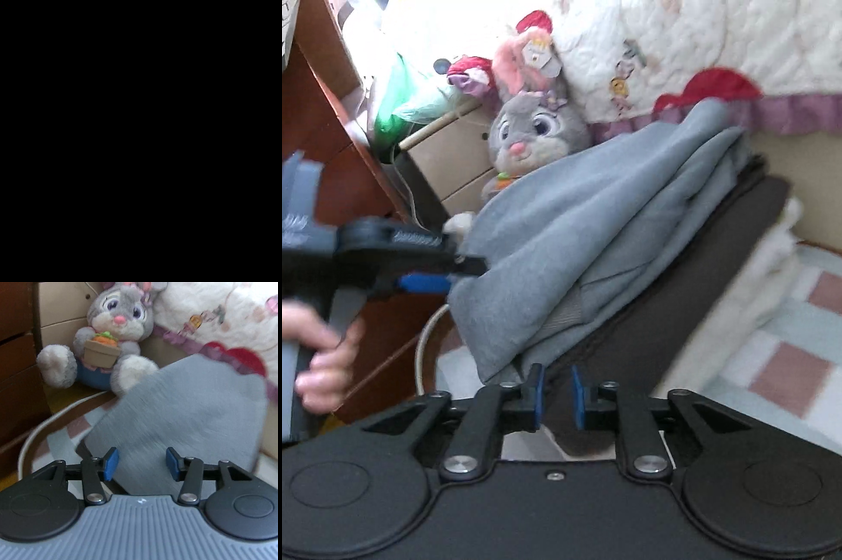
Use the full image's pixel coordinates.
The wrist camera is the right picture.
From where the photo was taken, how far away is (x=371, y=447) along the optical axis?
0.053 metres

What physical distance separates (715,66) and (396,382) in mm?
762

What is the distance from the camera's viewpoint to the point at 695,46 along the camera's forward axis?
33.1 centimetres

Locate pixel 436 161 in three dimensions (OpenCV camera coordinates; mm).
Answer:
(-276, -268, 643)

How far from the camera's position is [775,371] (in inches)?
8.65

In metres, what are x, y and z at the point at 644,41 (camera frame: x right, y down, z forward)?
(0.136, -0.390, 0.403)

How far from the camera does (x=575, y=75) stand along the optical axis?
0.553 metres

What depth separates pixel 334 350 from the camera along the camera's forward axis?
160 mm

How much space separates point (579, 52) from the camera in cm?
50.9

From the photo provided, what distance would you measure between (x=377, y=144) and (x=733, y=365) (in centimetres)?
75.6

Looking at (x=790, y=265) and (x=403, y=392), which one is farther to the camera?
(x=403, y=392)

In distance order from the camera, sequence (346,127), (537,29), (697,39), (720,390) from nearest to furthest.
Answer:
(720,390), (697,39), (346,127), (537,29)

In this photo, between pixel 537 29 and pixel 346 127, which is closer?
pixel 346 127

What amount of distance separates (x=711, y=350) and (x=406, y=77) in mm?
803

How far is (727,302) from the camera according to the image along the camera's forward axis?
24.6 cm

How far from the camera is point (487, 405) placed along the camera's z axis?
3.22 inches

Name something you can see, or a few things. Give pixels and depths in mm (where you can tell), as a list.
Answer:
- cardboard box (457, 160): 664 mm
- grey-blue garment (581, 224)
- checked bedsheet (819, 344): 208 mm
- dark brown folded garment (646, 328)

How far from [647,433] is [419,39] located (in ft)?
3.184
